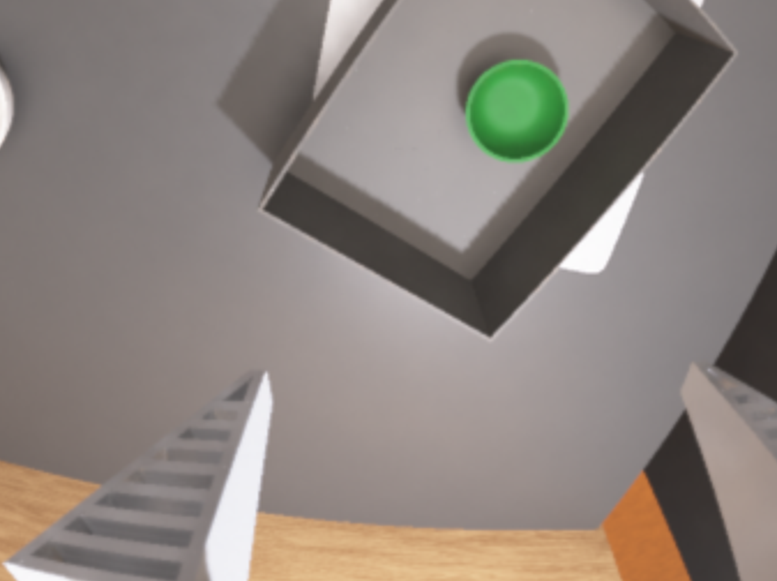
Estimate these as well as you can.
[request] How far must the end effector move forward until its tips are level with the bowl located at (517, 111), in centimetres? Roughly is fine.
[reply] 31 centimetres.
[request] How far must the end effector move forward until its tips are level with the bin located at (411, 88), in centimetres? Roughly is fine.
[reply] 31 centimetres.
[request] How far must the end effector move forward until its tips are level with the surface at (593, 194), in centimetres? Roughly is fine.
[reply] 27 centimetres.
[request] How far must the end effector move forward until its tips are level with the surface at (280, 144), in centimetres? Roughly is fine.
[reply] 31 centimetres.
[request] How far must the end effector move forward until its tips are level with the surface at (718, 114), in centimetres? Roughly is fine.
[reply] 33 centimetres.
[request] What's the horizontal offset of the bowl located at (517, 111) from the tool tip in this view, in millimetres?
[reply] 77 millimetres right.
